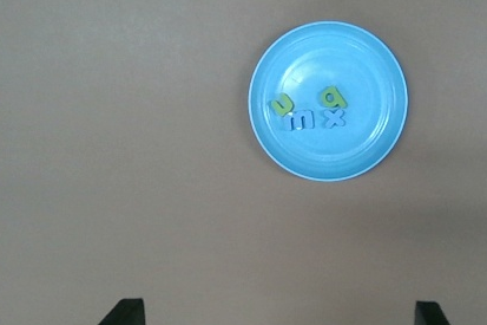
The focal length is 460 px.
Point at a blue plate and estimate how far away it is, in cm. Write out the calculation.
Position in the image: (335, 65)
Edges: (327, 21), (327, 181)
Size in pixels = 181 - 21 = 160 px
True size ≈ 20.0 cm
Depth = focal length · true size / size in pixels = 460 · 20.0 / 160 = 57.5 cm
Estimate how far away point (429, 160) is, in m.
0.611
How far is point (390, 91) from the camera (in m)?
0.581
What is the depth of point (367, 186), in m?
0.616
